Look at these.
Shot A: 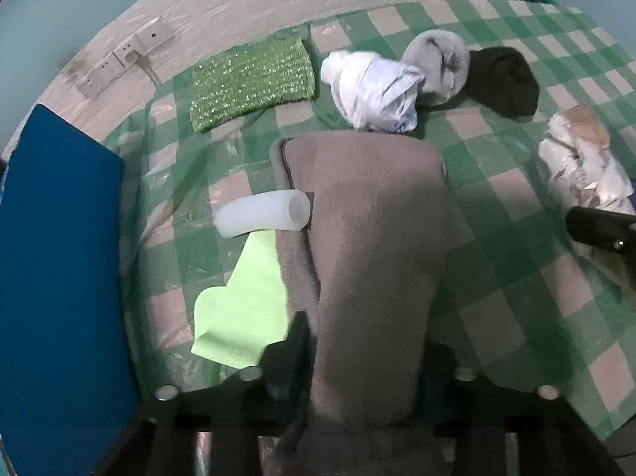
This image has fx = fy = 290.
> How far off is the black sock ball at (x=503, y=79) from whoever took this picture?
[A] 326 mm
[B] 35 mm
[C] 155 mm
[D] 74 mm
C
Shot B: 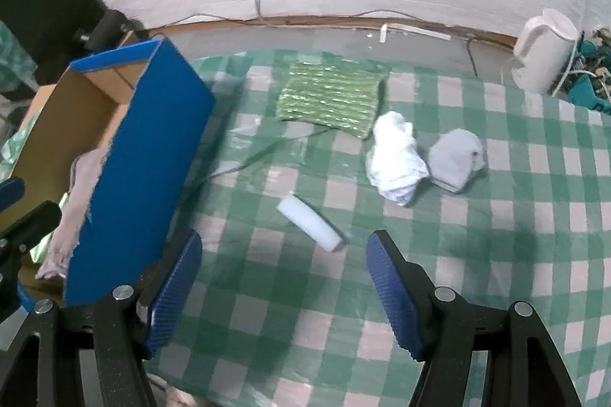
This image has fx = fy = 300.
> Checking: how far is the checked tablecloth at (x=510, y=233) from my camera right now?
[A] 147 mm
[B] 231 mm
B
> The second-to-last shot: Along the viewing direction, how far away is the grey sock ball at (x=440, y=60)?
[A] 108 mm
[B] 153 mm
B
